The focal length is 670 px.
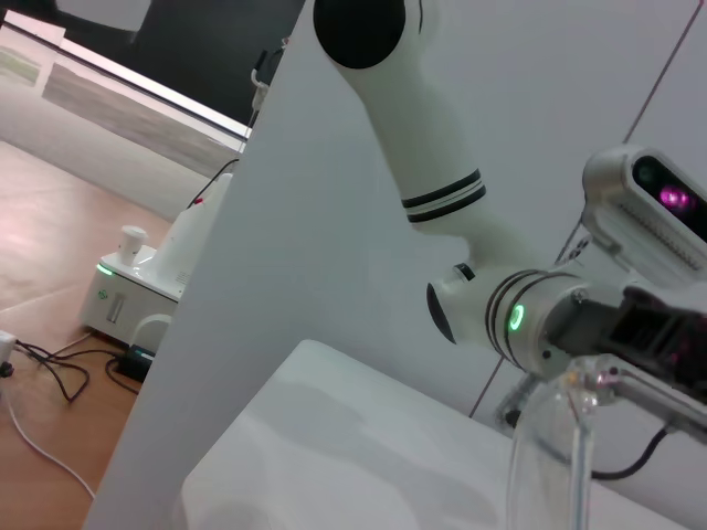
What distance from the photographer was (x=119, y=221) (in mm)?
3152

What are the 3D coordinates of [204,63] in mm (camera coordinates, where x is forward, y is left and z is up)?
(4296, 996, 1305)

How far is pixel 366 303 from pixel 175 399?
281mm

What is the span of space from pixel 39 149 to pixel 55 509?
271.9 cm

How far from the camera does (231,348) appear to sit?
0.833m

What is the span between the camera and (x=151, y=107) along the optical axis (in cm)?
450.7

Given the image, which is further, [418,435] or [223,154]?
[223,154]

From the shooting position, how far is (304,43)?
752 mm

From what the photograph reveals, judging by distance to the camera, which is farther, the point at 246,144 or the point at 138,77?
the point at 138,77

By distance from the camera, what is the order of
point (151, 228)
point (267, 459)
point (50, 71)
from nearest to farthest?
point (267, 459) → point (151, 228) → point (50, 71)

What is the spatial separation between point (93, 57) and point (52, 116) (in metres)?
0.704

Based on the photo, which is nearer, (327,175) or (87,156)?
(327,175)

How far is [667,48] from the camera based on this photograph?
0.700m

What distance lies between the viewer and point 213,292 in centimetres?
82.4

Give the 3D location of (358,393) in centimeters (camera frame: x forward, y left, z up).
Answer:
(70.6, 0.3, -13.3)

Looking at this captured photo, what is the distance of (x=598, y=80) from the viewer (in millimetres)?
715

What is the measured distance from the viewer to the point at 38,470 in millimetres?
1441

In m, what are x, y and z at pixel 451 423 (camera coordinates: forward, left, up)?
(0.750, -0.101, -0.175)

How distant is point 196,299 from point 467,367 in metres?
0.342

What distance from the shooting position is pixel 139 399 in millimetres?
874

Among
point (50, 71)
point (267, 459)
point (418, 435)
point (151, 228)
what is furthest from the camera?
point (50, 71)

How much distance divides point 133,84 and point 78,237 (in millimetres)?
2049

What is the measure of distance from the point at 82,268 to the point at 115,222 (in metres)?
0.679
